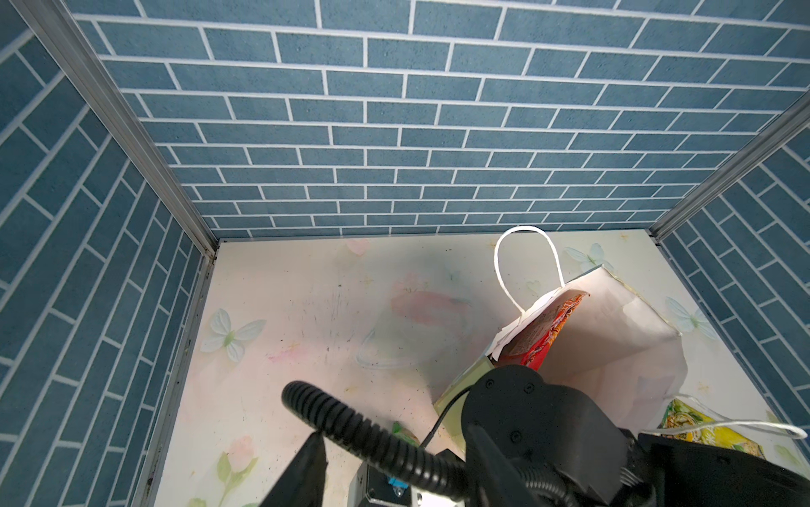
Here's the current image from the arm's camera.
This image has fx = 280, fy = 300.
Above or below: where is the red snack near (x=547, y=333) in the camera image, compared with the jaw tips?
above

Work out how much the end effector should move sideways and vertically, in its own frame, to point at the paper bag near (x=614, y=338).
right 30.1 centimetres, down 16.5 centimetres

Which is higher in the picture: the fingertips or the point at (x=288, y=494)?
the fingertips

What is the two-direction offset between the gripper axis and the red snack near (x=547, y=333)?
right 19.8 centimetres, down 14.7 centimetres

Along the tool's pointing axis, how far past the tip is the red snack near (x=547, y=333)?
23.3 centimetres

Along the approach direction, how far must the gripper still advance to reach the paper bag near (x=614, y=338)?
24.7 centimetres

